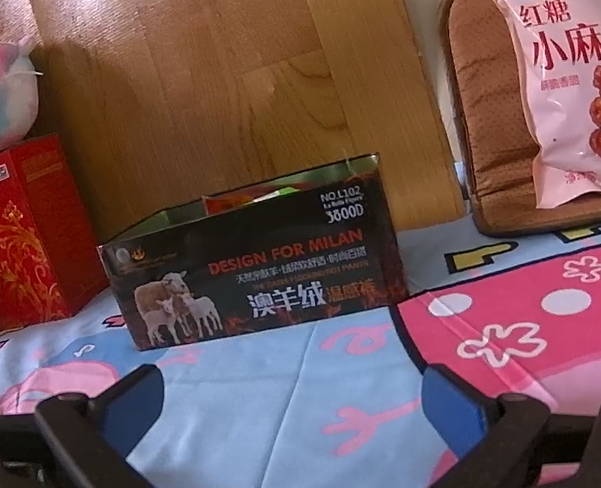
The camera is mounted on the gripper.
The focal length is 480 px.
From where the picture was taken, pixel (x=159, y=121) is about 20.2 inches away.
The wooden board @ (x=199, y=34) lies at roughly 18.3 inches from the camera.
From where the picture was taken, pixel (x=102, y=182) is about 21.8 inches away.
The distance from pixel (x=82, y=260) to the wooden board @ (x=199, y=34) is 11.4 inches.
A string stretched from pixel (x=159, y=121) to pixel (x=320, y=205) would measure 11.8 inches.
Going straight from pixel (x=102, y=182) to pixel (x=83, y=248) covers 3.3 inches.
